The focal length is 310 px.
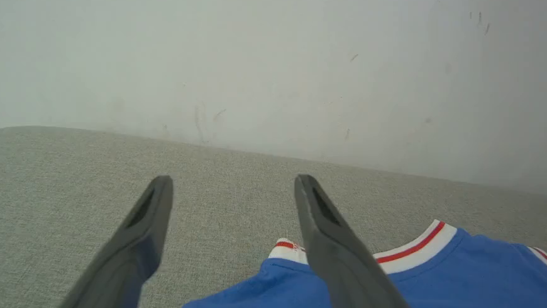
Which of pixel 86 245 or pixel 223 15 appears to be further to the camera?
pixel 223 15

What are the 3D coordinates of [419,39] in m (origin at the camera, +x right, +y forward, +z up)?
(0.214, 0.470, 0.168)

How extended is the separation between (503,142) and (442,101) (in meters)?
0.146

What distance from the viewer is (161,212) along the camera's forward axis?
88mm

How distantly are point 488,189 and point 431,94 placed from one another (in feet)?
0.549

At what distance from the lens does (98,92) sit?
502mm

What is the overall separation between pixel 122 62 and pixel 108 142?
0.165 m

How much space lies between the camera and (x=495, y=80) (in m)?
0.505

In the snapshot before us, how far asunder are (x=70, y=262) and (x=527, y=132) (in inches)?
26.73

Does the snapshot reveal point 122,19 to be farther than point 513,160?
No

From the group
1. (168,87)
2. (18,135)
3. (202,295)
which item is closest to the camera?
(202,295)

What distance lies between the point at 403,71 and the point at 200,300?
44.5 cm

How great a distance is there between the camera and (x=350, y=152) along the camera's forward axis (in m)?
0.570

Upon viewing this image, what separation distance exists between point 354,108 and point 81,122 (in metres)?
0.480

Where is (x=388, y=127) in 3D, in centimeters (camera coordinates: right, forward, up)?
(19.2, 54.6, 4.5)

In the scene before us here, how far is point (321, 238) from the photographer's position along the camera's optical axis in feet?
0.268

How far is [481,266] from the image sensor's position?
0.277 m

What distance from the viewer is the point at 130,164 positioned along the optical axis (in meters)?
0.338

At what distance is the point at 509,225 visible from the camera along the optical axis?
35.5 centimetres

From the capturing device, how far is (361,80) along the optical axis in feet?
1.644

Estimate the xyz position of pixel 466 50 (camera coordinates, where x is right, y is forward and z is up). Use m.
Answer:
(0.288, 0.479, 0.155)

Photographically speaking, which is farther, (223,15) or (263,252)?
(223,15)

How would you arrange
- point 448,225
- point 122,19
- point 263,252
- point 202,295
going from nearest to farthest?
point 202,295
point 263,252
point 448,225
point 122,19
